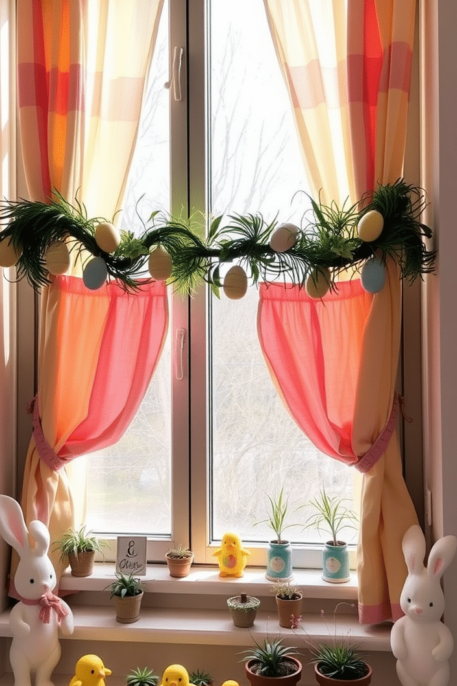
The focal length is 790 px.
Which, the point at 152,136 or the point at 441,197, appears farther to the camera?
the point at 152,136

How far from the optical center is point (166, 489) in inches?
89.6

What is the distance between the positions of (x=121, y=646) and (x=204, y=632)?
0.27 m

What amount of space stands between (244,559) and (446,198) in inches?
42.8

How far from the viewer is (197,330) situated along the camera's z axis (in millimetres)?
2248

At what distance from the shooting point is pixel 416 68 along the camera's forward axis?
218 centimetres

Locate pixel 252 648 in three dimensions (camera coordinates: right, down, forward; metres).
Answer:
(0.06, 0.79, 2.04)

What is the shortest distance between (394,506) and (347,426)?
235mm

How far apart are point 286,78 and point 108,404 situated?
1011 millimetres

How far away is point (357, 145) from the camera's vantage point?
2.04m

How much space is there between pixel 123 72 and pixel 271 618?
1.55 metres

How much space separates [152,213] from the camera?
2.08 meters

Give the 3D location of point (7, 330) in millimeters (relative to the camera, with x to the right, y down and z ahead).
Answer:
(-614, -36, 2193)

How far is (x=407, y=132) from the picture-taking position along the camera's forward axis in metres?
2.16

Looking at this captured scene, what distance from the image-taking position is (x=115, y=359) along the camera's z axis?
217 centimetres

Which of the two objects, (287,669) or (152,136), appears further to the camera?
(152,136)

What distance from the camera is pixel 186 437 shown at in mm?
2248

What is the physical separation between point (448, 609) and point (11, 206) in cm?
149

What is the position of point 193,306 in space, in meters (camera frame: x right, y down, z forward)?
(-0.10, -0.10, 2.25)

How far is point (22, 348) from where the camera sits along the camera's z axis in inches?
90.4
